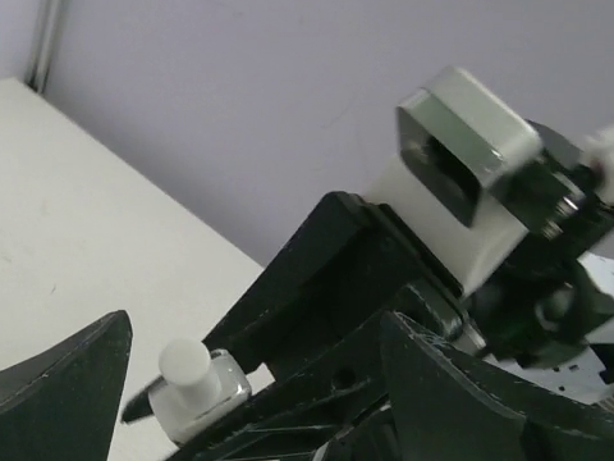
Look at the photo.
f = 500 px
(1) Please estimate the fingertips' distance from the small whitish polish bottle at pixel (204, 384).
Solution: ~2.8 cm
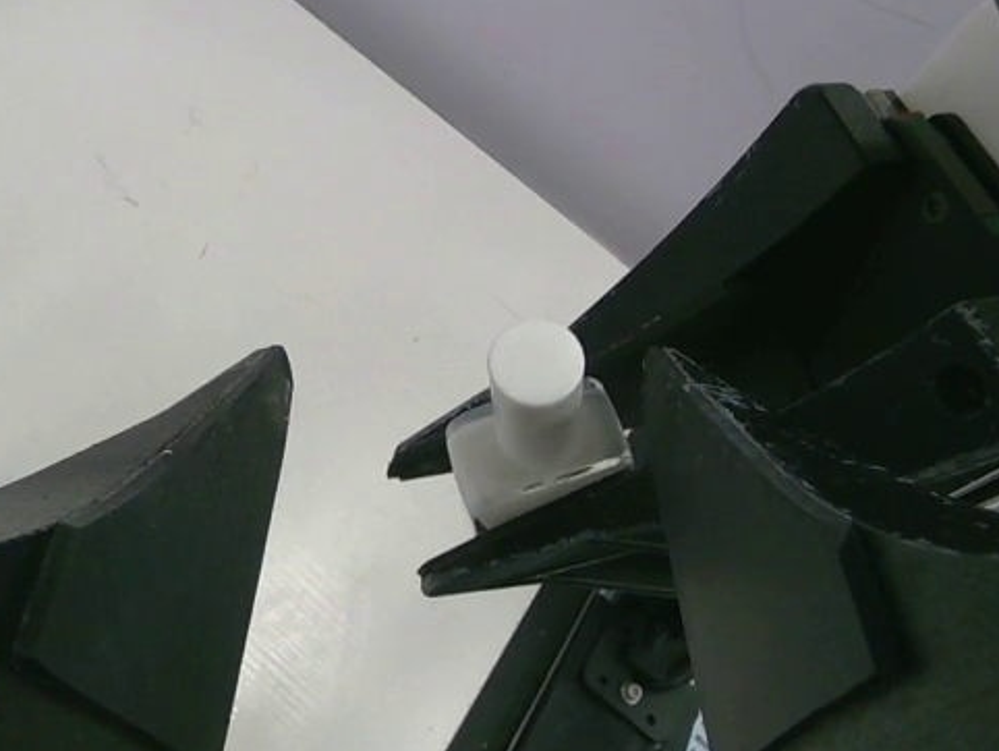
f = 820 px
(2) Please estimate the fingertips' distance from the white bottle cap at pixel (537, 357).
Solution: ~1.5 cm
